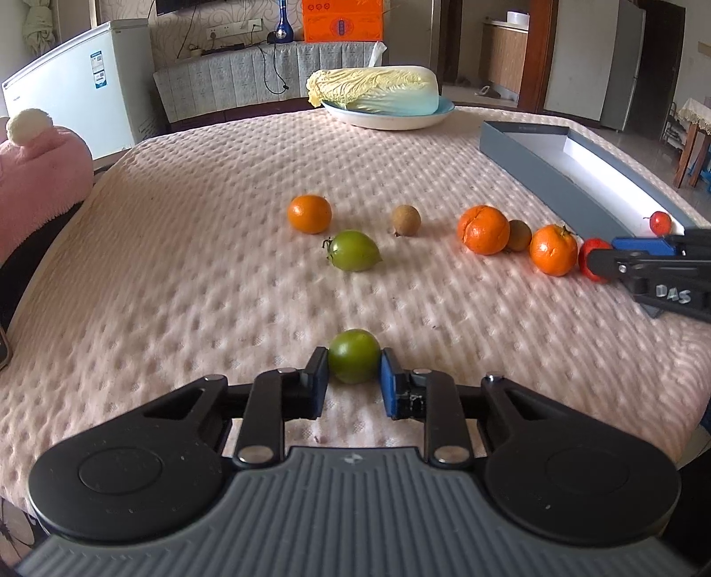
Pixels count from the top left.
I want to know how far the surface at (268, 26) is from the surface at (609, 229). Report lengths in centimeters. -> Estimated: 210.8 centimeters.
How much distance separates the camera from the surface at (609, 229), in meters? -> Close to 0.217 meters.
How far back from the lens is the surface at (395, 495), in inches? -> Estimated at 1.9 inches.
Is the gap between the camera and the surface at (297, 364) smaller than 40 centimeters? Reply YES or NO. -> YES
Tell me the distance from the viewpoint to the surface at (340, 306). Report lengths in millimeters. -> Depth: 203 millimeters.
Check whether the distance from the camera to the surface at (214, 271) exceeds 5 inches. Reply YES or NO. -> YES
